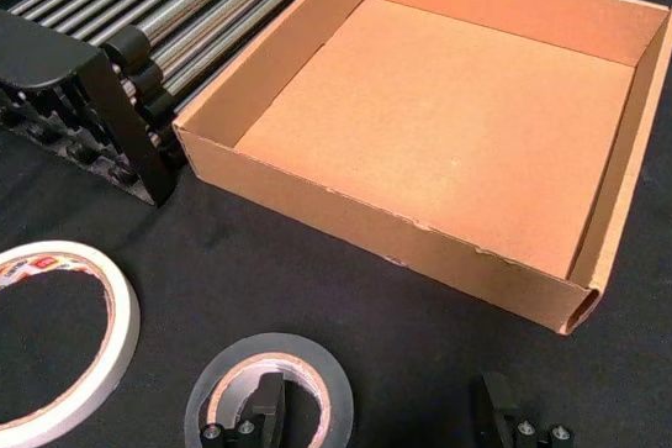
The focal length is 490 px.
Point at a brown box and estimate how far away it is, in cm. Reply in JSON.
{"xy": [375, 216], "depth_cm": 20.4}
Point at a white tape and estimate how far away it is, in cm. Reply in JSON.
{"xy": [115, 310], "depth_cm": 20.6}
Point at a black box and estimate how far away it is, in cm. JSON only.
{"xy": [67, 75], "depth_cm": 17.5}
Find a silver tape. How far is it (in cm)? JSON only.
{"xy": [327, 388], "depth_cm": 18.5}
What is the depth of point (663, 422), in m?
0.18
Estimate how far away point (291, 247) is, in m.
0.23
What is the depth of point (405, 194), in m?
0.25
